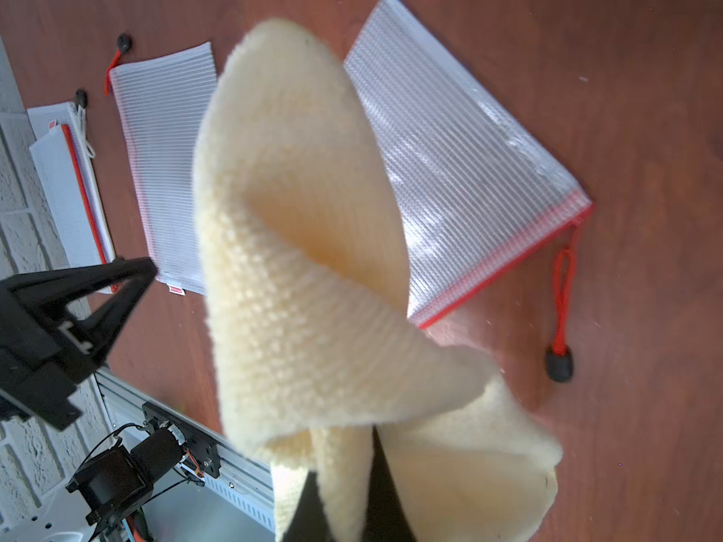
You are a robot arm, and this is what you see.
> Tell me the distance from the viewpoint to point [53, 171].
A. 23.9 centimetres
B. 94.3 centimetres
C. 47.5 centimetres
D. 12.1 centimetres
C
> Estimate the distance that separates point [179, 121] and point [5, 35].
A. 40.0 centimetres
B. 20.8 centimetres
A
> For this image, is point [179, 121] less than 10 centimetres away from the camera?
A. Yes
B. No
B
